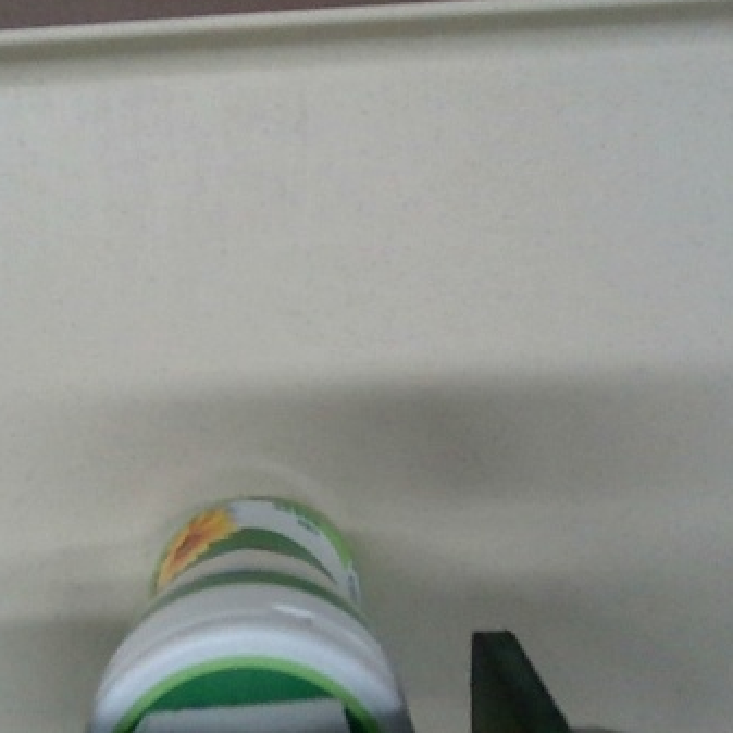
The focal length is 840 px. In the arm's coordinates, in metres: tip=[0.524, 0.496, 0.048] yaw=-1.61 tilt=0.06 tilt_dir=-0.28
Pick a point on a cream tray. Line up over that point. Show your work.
Cream tray: at (229, 220)
Spot straight below the gripper: (229, 639)
Error right in the image ≈ -0.001 m
Error up in the image ≈ 0.082 m
Image right, in the arm's axes = (cos(yaw), sin(yaw)) = (cos(-1.61), sin(-1.61)) = (-0.039, -0.999)
Image up, in the arm's axes = (-sin(yaw), cos(yaw)) = (0.999, -0.039)
Move = error right * image right + error up * image up = -0.001 * (-0.039, -0.999) + 0.082 * (0.999, -0.039) = (0.082, -0.002) m
Goal = tip + move = (0.524, 0.496) + (0.082, -0.002) = (0.606, 0.494) m
Distance to move = sqrt(0.082^2 + (-0.002)^2) = 0.082 m
Already lined up (within 0.02 m)? 0.082 >= 0.02, so no
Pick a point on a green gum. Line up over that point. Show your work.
Green gum: at (246, 731)
Spot straight below the gripper: (229, 639)
Error right in the image ≈ 0.004 m
Error up in the image ≈ 0.000 m
Image right, in the arm's axes = (cos(yaw), sin(yaw)) = (cos(-1.61), sin(-1.61)) = (-0.039, -0.999)
Image up, in the arm's axes = (-sin(yaw), cos(yaw)) = (0.999, -0.039)
Move = error right * image right + error up * image up = 0.004 * (-0.039, -0.999) + 0.000 * (0.999, -0.039) = (0.000, -0.004) m
Goal = tip + move = (0.524, 0.496) + (0.000, -0.004) = (0.524, 0.492) m
Distance to move = sqrt(0.000^2 + (-0.004)^2) = 0.004 m
Already lined up (within 0.02 m)? 0.004 < 0.02, so yes
